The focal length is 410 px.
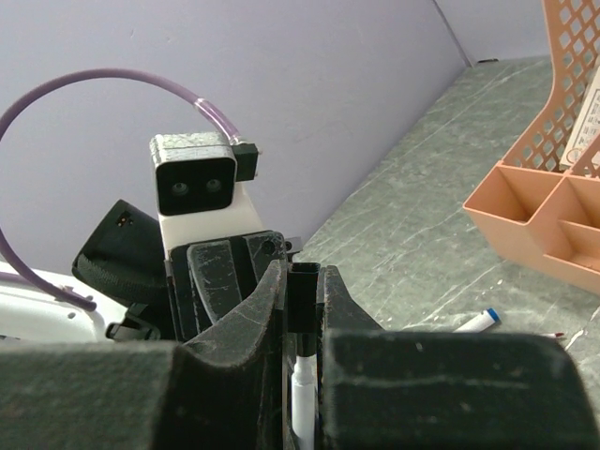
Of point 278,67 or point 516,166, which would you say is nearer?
point 516,166

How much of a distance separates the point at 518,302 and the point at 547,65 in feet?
1.458

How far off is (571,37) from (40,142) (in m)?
0.714

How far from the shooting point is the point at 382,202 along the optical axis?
2.303 feet

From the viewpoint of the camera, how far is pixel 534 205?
16.77 inches

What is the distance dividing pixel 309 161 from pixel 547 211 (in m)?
0.480

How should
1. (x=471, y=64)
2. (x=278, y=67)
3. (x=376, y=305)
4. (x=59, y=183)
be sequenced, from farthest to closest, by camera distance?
(x=471, y=64) → (x=278, y=67) → (x=59, y=183) → (x=376, y=305)

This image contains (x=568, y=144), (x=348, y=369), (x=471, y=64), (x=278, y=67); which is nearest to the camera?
(x=348, y=369)

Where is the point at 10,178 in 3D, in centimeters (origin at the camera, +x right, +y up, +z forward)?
(-42.6, 6.9, 62.4)

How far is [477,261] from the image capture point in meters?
0.479

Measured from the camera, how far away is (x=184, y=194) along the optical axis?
22.2 centimetres

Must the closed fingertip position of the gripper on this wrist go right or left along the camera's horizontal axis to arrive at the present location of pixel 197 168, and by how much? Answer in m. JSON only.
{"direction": "left", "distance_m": 0.057}

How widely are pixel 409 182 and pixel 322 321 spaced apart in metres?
0.630

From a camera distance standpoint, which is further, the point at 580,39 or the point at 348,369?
the point at 580,39

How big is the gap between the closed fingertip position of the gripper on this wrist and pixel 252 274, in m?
0.075

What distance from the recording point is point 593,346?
331mm

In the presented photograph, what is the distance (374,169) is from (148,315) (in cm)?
57.6

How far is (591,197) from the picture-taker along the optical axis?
34.9 centimetres

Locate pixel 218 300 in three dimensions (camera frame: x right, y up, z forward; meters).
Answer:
(-0.040, -0.038, 0.206)

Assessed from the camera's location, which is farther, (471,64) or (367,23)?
(471,64)

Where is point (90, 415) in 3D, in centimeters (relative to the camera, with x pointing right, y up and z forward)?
(-1.6, -1.5, 3.2)

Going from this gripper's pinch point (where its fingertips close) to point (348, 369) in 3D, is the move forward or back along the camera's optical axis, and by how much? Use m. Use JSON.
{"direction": "back", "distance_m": 0.117}

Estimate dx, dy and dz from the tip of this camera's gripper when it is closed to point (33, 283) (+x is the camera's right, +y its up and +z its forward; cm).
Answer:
(-21.9, -2.9, 19.1)

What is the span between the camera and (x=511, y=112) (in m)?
0.618

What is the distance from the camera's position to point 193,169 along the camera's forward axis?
0.214 meters

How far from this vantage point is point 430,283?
507mm

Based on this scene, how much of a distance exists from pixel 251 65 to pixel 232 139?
52.1 centimetres
